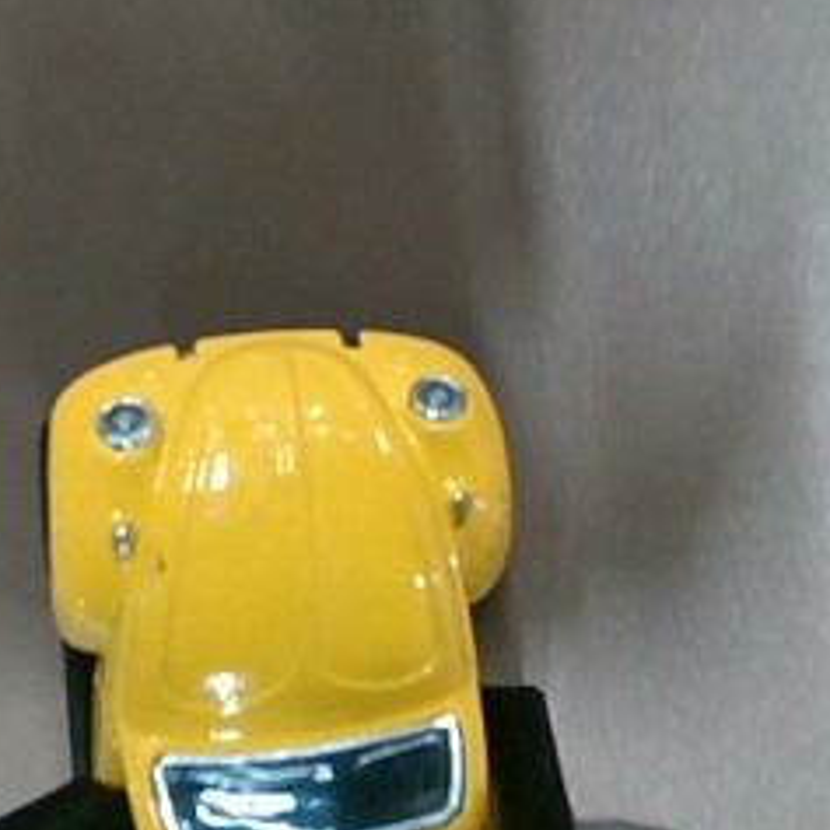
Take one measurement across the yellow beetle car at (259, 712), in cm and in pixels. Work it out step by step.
Real span ≈ 3.6 cm
Edges: (96, 712), (478, 712)
Span in pixels = 478 - 96 = 382 px
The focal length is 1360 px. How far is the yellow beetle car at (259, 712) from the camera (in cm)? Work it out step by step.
Depth = focal length * real span / span in pixels = 1360 * 3.6 / 382 = 12.8 cm
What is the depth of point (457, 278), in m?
0.15
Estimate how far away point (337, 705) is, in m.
0.12
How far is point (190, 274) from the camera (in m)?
0.15
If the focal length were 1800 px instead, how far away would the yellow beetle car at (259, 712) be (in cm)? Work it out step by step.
Depth = focal length * real span / span in pixels = 1800 * 3.6 / 382 = 17.0 cm
